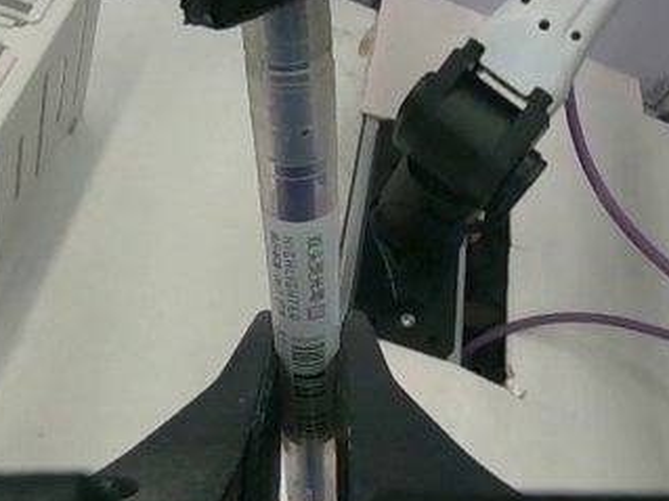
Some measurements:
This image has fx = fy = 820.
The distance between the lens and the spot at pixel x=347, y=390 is 10.5cm.
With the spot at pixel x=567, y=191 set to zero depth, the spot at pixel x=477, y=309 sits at -10.3cm.
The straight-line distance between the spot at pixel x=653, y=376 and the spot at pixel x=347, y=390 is 52.8cm.
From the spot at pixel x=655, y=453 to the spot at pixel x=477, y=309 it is 14.9cm.
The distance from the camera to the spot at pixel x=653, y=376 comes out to 57.7cm.
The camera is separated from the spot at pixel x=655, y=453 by 53.4cm.
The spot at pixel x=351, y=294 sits 52.4cm from the camera.
